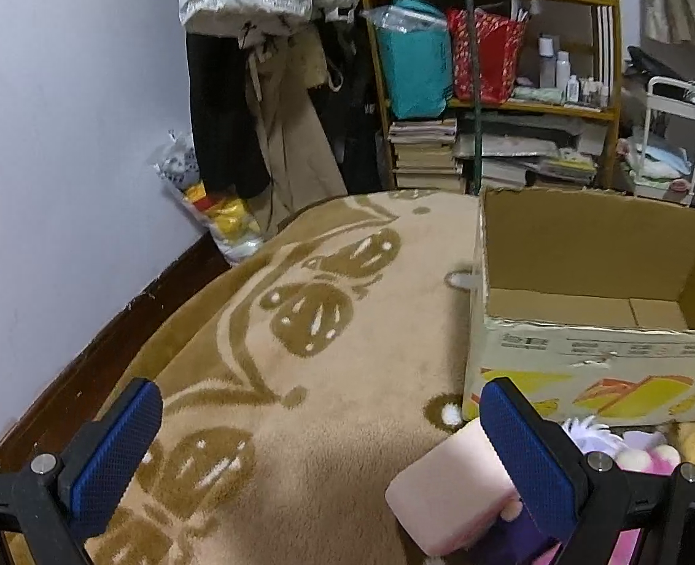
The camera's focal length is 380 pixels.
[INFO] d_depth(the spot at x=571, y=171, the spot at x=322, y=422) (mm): 658
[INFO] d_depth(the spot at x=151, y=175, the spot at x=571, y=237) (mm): 717
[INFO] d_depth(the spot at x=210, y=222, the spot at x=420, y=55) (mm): 275
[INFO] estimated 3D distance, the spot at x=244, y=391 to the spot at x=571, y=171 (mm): 1054
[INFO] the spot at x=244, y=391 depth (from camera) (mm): 312
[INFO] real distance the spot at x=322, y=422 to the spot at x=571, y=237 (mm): 254
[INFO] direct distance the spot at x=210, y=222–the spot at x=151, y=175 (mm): 236
